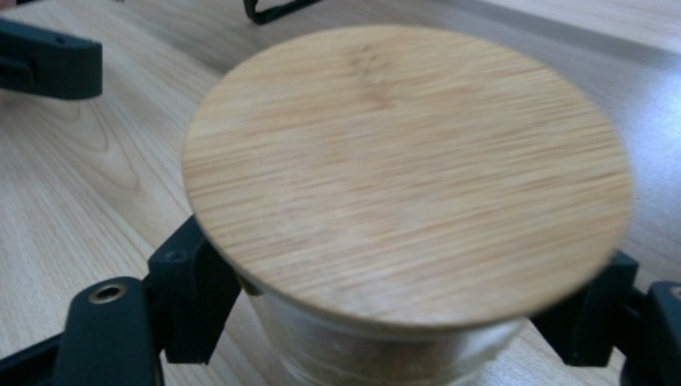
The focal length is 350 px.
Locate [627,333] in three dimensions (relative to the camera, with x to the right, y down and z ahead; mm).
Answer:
(53, 26, 64)

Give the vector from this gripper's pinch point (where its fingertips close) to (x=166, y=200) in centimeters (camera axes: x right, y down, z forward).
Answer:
(-8.8, -0.3, 4.7)

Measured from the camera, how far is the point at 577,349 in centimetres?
6.8

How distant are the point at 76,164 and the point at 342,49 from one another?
0.172m

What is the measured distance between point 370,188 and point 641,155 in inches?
7.48

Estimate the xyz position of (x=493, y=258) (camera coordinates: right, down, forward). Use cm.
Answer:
(1.8, 0.8, 4.0)

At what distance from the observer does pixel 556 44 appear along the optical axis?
246 mm

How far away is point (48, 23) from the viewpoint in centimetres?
29.5

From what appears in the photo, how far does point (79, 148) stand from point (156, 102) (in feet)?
0.163

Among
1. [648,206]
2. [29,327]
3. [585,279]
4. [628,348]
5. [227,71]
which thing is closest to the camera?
[585,279]

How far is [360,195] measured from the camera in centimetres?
4.7

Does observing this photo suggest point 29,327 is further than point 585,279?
Yes

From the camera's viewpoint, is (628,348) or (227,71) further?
(227,71)

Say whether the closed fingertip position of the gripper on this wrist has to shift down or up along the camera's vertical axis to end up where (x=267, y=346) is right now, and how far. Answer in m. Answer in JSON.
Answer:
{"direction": "down", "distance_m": 0.044}

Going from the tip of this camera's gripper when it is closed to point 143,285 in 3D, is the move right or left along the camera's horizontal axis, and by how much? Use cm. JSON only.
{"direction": "left", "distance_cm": 4.5}

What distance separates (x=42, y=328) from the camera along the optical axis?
0.121 meters

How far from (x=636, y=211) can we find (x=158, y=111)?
247 millimetres

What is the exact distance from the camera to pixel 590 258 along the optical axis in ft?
0.112

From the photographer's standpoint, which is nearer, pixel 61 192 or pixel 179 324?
pixel 179 324

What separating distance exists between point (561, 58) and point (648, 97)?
5.6cm

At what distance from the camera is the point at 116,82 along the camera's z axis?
228 mm

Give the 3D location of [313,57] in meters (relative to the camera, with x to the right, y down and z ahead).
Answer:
(-0.005, -0.027, 0.069)

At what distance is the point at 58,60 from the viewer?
119 millimetres

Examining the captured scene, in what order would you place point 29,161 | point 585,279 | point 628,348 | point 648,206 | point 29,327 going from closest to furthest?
point 585,279, point 628,348, point 29,327, point 648,206, point 29,161

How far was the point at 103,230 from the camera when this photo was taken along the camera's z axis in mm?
149

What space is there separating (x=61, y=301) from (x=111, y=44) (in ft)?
0.719

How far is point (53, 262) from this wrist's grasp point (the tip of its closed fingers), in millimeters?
128
